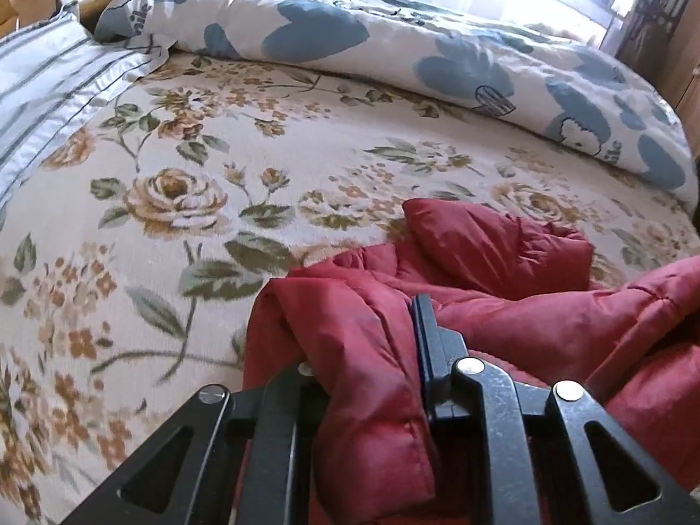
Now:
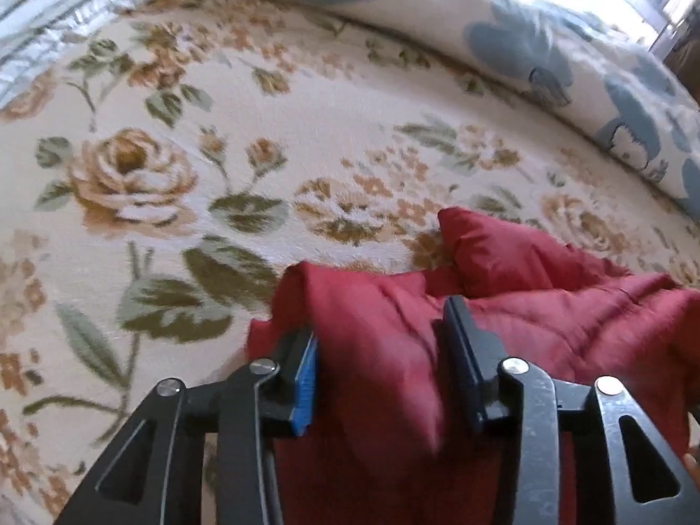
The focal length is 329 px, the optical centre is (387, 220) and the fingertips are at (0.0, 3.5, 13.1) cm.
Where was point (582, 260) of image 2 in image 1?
[519, 223]
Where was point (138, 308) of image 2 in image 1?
[195, 281]
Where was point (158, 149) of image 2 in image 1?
[195, 181]
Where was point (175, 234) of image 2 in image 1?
[217, 233]
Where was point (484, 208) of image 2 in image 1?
[441, 198]
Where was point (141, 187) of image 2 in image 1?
[187, 205]
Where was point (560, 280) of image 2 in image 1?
[499, 238]
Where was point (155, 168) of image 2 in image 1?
[195, 192]
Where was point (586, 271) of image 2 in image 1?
[524, 231]
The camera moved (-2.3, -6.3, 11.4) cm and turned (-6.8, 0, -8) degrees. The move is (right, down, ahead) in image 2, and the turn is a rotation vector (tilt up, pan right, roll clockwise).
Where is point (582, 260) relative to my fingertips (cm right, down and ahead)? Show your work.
Same point in image 1: (519, 223)
Lens distortion: too large to triangulate
Depth by eye ≈ 26.6 cm
Right of the camera ≈ 18.3 cm
Down from the camera ≈ 3.8 cm
Offset = (right, down, depth) − fingertips = (18.3, 3.8, 26.6) − (0.0, 3.5, 13.1) = (18.3, 0.3, 13.5) cm
Between the fingers? no
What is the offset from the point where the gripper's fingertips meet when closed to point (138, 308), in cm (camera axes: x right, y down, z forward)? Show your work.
Same point in image 1: (195, 281)
Lens distortion: too large to triangulate
Depth by eye ≈ 17.9 cm
Right of the camera ≈ -17.8 cm
Down from the camera ≈ 6.3 cm
Offset = (right, down, depth) − fingertips = (-17.8, 6.3, 17.9) − (0.0, 3.5, 13.1) = (-17.8, 2.8, 4.8) cm
Between the fingers? no
